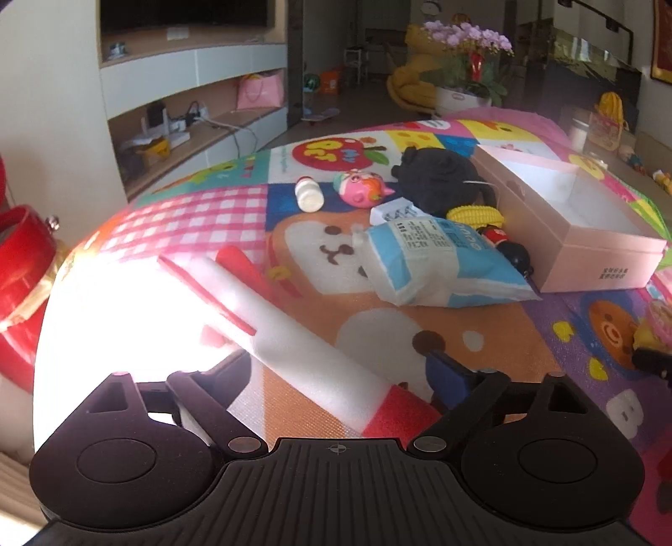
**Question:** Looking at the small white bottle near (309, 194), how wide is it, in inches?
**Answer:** approx. 1.0 inches

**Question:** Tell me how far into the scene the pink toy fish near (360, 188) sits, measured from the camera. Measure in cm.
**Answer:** approx. 30.0 centimeters

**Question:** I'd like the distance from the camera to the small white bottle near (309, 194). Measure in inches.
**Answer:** approx. 11.9 inches

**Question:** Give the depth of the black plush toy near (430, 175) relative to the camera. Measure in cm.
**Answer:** approx. 27.5 centimeters

